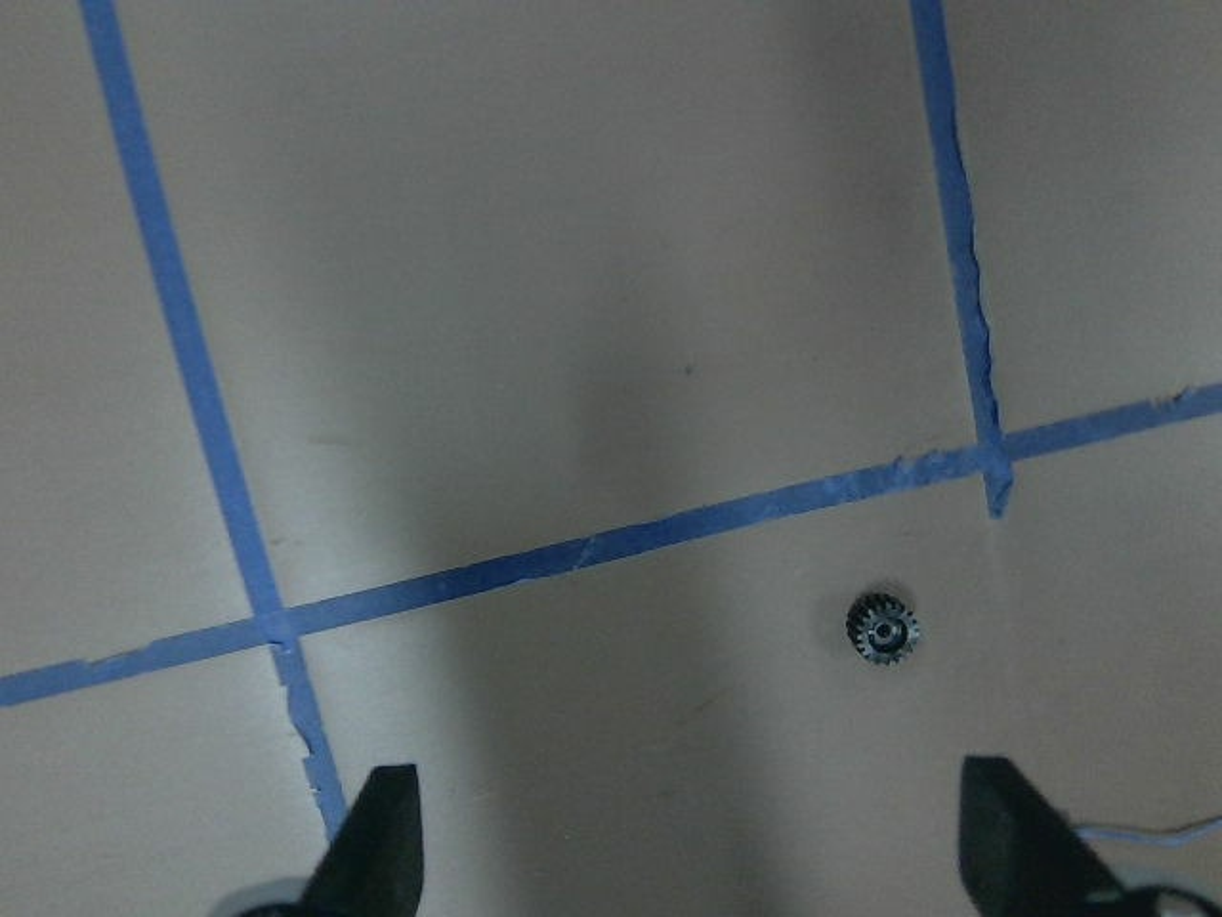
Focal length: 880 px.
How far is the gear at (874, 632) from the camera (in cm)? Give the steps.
Real span ≈ 2.0 cm
Edges: (855, 649), (905, 607)
Span in the image = √((905 - 855)² + (649 - 607)²) = 65 px
Distance from the camera = focal length × real span / span in the image = 880 × 2.0 / 65 = 27.1 cm
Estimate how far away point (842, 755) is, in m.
0.282
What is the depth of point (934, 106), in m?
0.250
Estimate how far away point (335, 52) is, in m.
0.239
